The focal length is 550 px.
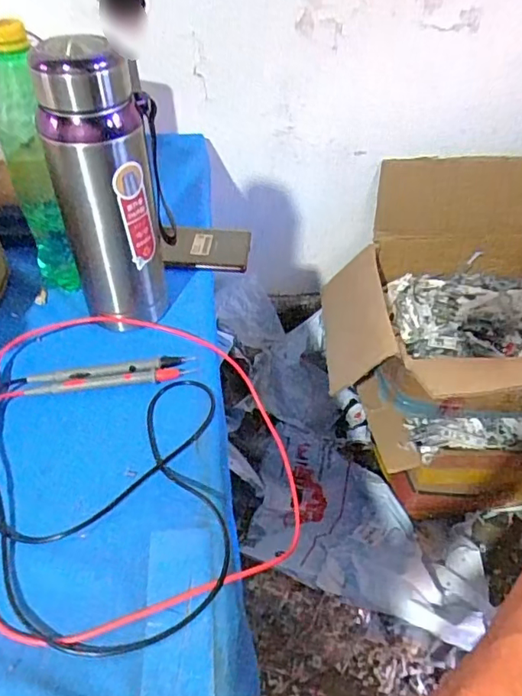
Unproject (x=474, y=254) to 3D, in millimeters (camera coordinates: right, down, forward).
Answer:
(402, -176, 1023)

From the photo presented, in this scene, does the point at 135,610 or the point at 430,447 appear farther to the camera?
the point at 430,447

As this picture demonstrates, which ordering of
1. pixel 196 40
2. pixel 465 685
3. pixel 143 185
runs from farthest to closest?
pixel 196 40
pixel 143 185
pixel 465 685

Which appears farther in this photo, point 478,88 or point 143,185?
point 478,88

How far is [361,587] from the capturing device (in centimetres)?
87.1

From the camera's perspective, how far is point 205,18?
76.1 centimetres

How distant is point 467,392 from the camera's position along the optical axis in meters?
0.676

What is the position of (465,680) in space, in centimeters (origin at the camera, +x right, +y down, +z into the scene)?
(10.0, 16.2, 26.5)

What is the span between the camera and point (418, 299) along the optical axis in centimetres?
99.9

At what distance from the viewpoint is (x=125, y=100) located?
41.2 cm

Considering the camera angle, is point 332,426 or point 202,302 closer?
point 202,302

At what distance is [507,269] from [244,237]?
2.132 ft

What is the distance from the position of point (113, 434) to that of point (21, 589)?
12.8cm

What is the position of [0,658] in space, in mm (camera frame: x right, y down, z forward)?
(-154, 183, 323)

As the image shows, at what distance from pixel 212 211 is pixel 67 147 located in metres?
0.549

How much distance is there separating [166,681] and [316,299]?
2.860ft

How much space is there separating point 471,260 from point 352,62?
42.1 cm

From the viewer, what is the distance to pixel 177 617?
0.341m

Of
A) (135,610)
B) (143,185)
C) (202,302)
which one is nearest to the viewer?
(135,610)

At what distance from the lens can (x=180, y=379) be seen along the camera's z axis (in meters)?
0.478

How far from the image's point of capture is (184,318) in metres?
0.898

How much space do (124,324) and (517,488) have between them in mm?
786

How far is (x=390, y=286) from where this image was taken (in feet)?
3.350
